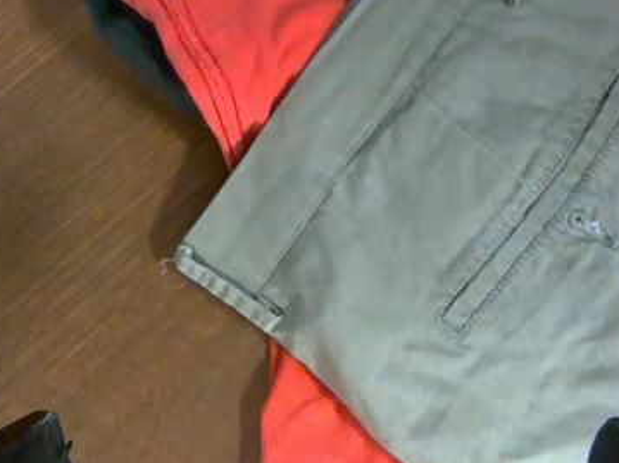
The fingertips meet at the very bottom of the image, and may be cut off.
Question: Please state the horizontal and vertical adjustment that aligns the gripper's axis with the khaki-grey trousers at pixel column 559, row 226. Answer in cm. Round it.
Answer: Right by 10cm, down by 2cm.

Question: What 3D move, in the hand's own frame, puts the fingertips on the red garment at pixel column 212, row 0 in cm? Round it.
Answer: Left by 4cm, up by 7cm, forward by 15cm.

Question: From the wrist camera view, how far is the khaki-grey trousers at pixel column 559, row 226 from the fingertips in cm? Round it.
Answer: 18cm.

